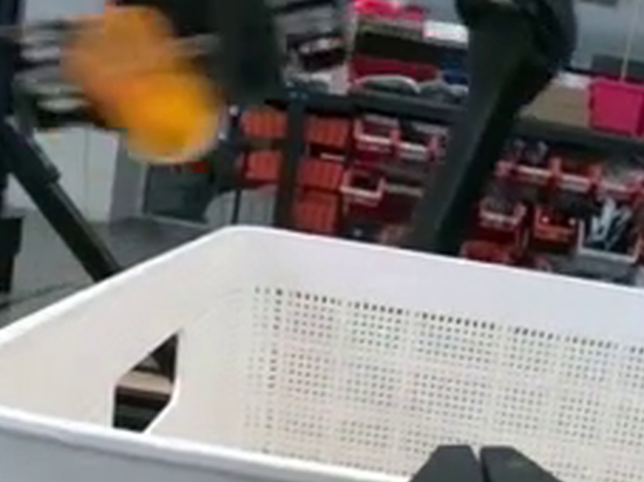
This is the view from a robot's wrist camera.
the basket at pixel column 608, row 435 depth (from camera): 0.40 m.
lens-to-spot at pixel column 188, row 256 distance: 0.31 m.
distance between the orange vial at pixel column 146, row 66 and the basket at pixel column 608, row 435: 0.26 m.
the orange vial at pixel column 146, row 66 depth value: 0.42 m.
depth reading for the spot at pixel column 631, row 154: 2.02 m.
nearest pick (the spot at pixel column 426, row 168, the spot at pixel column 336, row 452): The spot at pixel column 336, row 452.
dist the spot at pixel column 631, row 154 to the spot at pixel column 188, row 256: 1.87 m.
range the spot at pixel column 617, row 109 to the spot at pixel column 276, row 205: 0.89 m.
